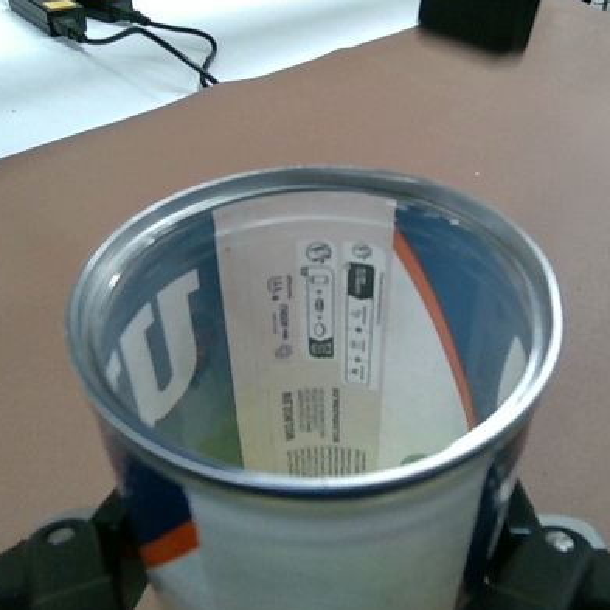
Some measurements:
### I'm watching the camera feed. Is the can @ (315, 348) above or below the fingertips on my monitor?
Above.

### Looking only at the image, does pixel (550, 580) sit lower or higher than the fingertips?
Lower.

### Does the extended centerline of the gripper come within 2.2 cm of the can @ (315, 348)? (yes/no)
No.

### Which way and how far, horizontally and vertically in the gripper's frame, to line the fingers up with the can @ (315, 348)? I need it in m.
Left 0.004 m; up 0.037 m.

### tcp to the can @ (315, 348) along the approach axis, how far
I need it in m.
0.014 m.

